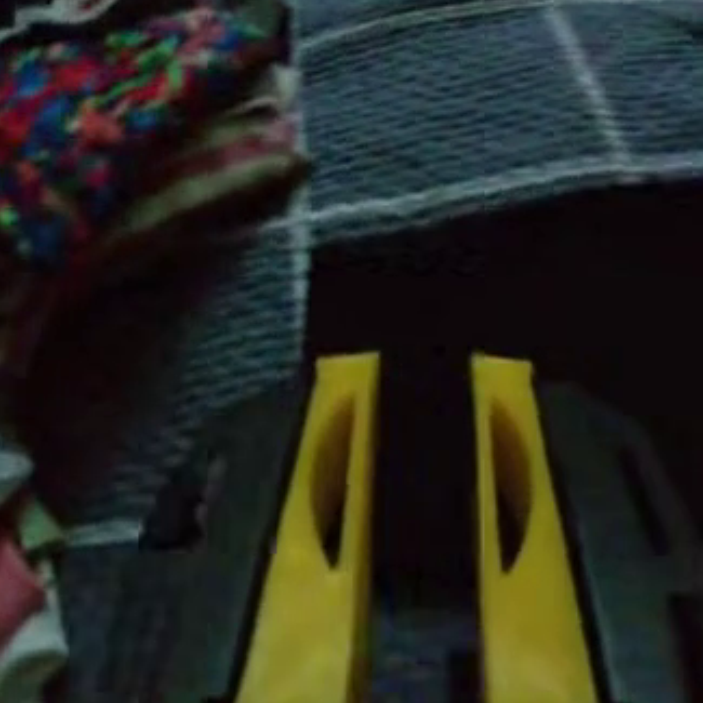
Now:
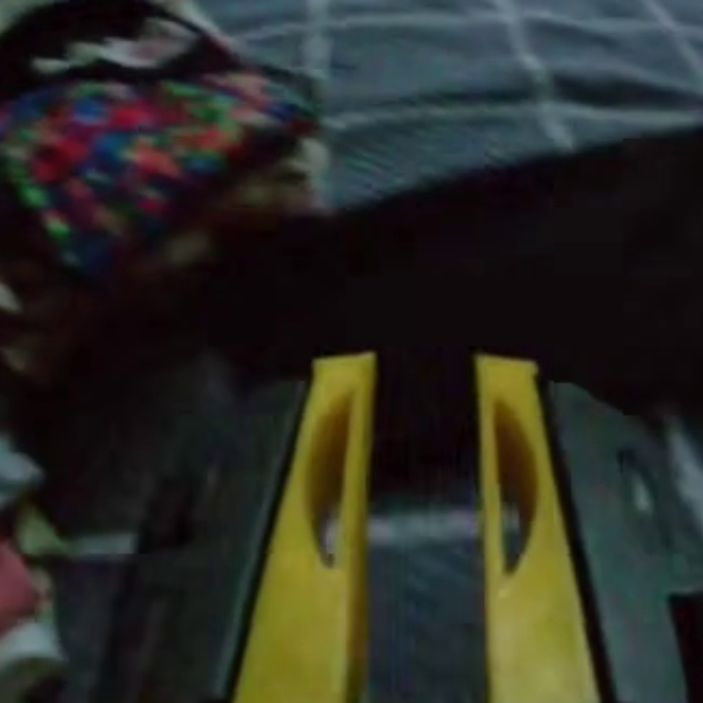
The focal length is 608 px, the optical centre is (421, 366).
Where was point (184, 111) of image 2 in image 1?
[130, 64]
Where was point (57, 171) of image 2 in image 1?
[2, 156]
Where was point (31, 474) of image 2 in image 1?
[20, 469]
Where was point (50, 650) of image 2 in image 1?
[59, 644]
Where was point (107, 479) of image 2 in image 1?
[104, 460]
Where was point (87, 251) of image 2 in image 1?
[39, 237]
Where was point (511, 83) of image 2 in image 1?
out of view
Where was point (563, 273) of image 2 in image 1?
[569, 188]
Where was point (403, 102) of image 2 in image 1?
[384, 9]
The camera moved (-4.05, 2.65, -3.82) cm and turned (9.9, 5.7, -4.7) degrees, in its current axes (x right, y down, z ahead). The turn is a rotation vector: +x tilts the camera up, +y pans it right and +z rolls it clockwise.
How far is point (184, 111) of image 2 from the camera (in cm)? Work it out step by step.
Match in image 1: (130, 64)
Lens distortion: too large to triangulate
Estimated depth ≈ 37.8 cm
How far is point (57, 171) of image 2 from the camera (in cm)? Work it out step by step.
Match in image 1: (2, 156)
Lens distortion: too large to triangulate
Estimated depth ≈ 32.8 cm
